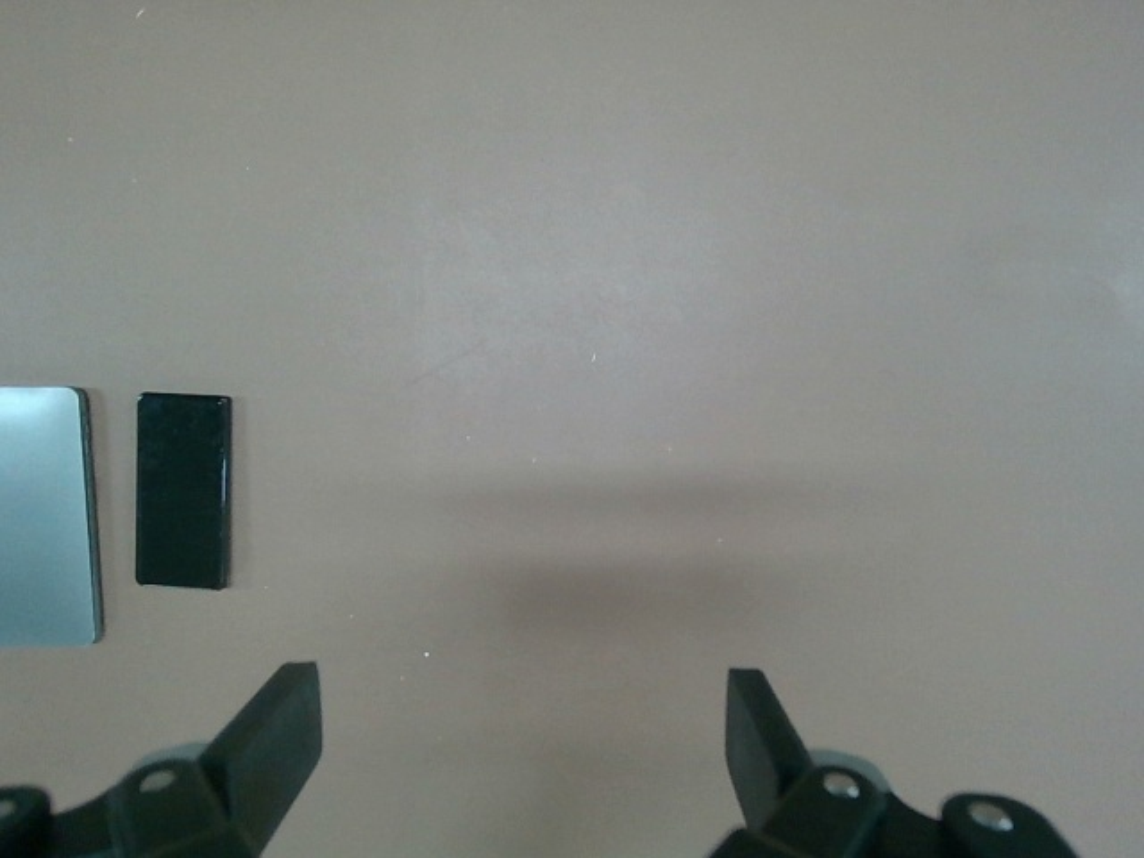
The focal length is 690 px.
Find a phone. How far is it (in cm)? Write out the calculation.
Location: (185, 428)
Endpoints: (182, 585), (184, 395)
Apparent size = √((184 − 182)² + (585 − 395)²) = 190 px
Physical size ≈ 15.4 cm
Distance = focal length × physical size ÷ apparent size = 690 × 15.4 ÷ 190 = 55.9 cm
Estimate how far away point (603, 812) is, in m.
0.576
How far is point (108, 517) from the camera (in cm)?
56.0
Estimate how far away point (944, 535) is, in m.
0.553
